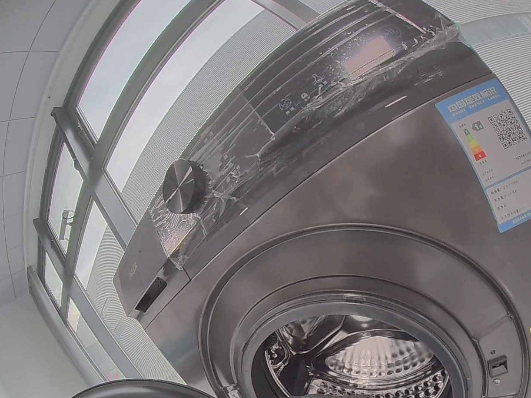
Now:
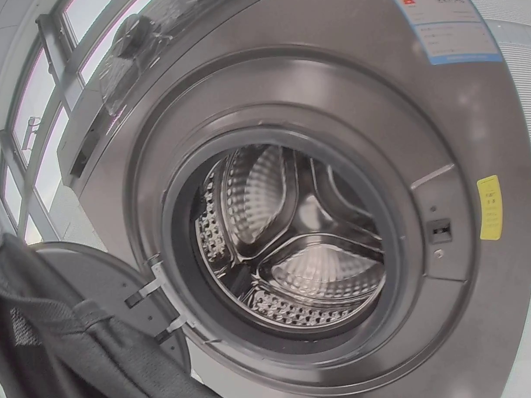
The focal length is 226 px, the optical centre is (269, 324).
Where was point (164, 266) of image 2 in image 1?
[240, 392]
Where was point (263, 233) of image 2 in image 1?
[315, 330]
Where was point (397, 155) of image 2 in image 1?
[463, 315]
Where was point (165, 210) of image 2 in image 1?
[245, 357]
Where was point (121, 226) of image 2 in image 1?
[196, 360]
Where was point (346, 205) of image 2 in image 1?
hidden
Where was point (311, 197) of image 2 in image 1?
hidden
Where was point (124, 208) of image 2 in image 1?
[199, 348]
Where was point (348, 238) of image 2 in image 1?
[398, 328]
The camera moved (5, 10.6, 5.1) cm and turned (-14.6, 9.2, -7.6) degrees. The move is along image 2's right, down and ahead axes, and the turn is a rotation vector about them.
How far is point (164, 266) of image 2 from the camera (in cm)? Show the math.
Same point in image 1: (240, 392)
Lens distortion: too large to triangulate
Depth by eye: about 33.7 cm
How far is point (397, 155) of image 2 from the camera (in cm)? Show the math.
Same point in image 1: (463, 315)
Lens distortion: too large to triangulate
Depth by eye: about 14.4 cm
